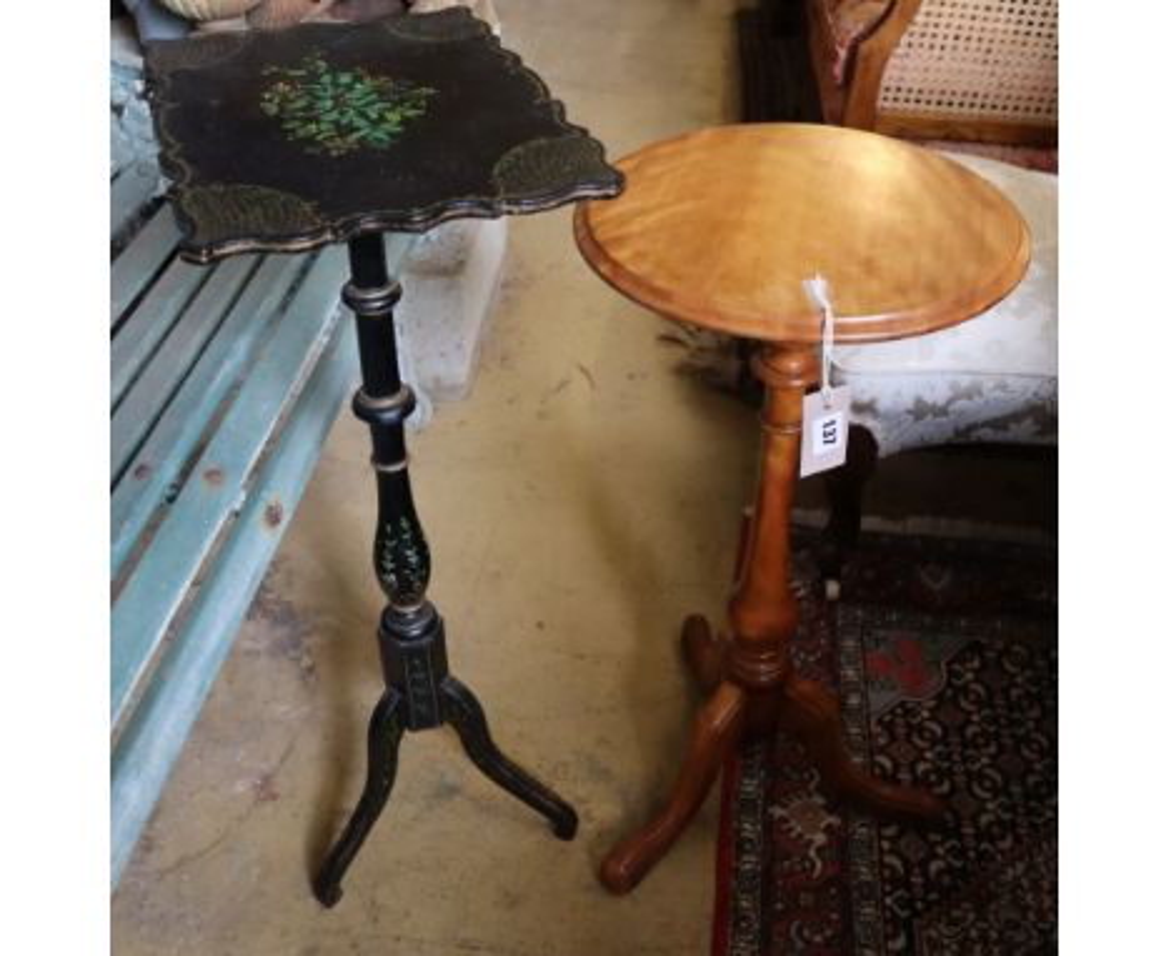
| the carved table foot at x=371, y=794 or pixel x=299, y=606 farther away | pixel x=299, y=606 |
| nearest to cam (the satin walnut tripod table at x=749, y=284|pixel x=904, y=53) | the satin walnut tripod table at x=749, y=284 |
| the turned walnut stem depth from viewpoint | 1.76 metres |
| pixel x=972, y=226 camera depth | 1.63 metres |
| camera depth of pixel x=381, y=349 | 1.60 metres |
